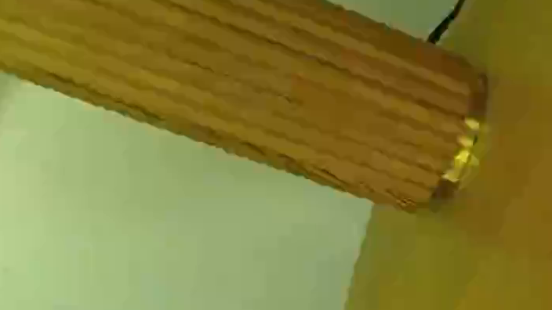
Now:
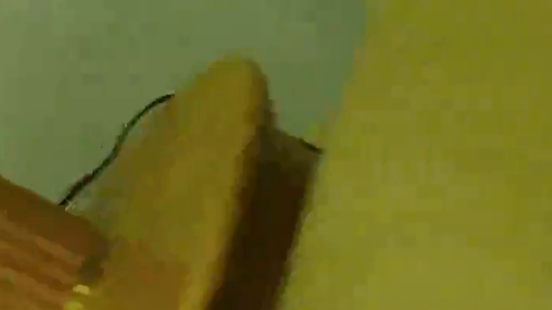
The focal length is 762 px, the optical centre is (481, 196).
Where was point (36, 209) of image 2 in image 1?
[413, 46]
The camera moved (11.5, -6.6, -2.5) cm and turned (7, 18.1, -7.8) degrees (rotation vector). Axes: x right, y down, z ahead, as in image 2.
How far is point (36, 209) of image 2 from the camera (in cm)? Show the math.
In image 1: (413, 46)
Lens distortion: too large to triangulate
Depth ≈ 50.3 cm
